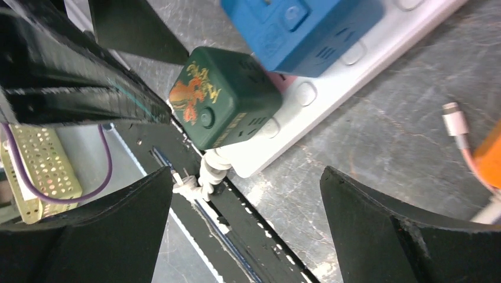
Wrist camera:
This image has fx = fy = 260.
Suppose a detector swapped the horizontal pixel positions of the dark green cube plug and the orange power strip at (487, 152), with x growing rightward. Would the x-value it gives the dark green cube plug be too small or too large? too large
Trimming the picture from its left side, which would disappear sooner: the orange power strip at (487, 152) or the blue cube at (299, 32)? the blue cube
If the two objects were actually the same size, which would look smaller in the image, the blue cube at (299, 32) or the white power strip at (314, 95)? the white power strip
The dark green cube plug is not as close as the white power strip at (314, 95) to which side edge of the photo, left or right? right
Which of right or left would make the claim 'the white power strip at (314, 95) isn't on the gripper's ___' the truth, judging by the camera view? left
